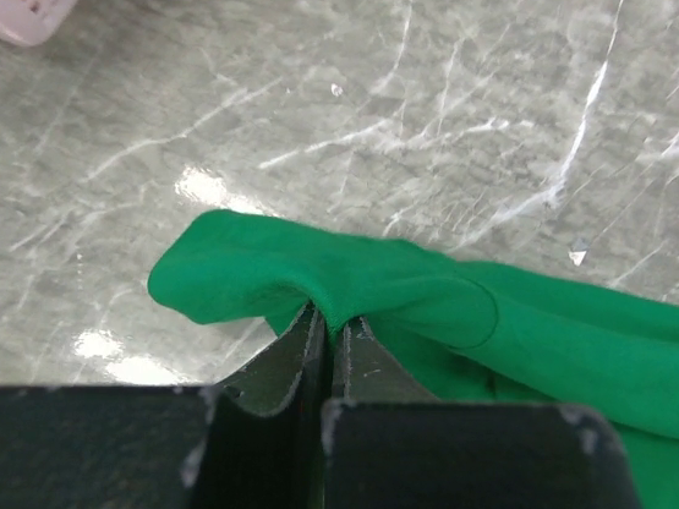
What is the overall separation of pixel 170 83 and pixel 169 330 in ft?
0.48

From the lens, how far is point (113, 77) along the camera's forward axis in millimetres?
290

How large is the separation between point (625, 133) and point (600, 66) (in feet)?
0.15

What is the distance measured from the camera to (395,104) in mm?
290

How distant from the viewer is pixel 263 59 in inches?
11.51

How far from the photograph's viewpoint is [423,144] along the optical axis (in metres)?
0.29

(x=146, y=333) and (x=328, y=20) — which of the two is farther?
(x=328, y=20)

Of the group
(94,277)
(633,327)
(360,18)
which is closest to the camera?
(633,327)

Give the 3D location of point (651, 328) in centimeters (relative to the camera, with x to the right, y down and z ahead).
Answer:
(16.8, 4.0, 25.1)

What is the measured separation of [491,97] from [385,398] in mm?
263

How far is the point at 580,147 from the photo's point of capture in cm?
28.8

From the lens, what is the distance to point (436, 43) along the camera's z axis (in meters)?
0.29

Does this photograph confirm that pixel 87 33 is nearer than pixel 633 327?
No

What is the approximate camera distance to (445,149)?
0.940 ft

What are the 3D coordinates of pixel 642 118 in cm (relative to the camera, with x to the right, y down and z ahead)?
(19.1, -8.6, 29.0)

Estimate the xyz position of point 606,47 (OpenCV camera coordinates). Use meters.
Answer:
(0.171, -0.133, 0.296)

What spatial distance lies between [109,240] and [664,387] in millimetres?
309

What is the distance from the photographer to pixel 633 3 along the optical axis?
0.30 m

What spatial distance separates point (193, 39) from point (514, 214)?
0.22m

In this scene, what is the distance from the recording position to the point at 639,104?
29.1 cm

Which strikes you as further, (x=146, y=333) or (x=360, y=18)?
(x=360, y=18)

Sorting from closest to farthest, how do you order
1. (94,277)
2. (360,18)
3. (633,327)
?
(633,327)
(94,277)
(360,18)
